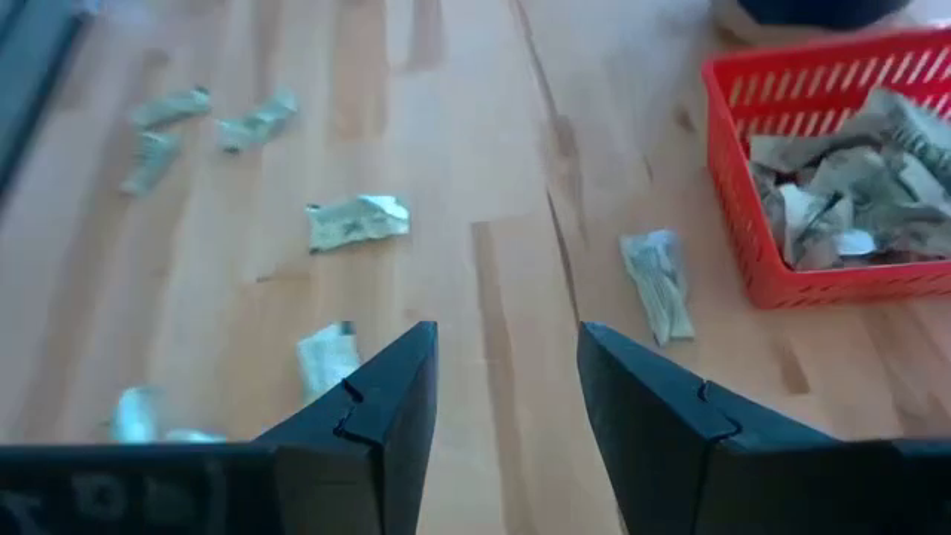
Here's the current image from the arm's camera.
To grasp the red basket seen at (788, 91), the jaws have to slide right.
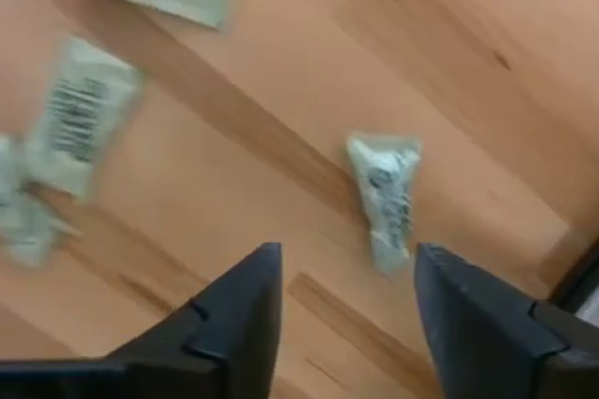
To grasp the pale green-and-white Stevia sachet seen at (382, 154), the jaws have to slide right.
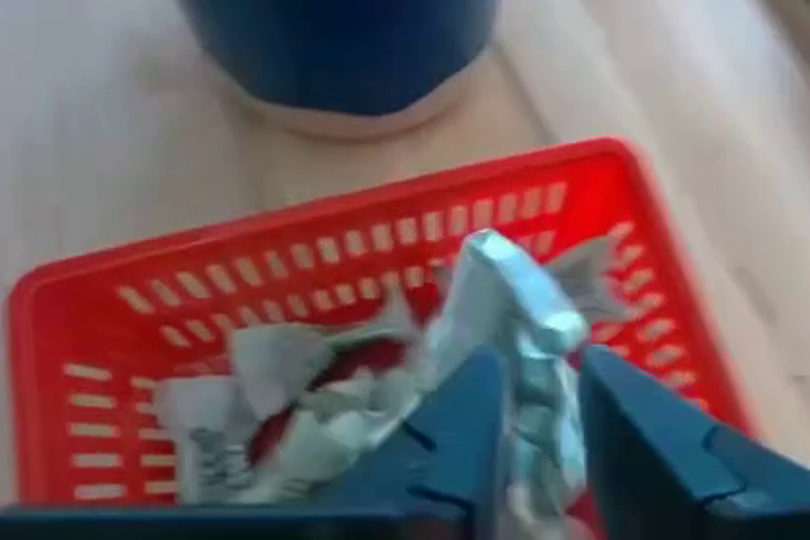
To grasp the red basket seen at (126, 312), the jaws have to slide left.
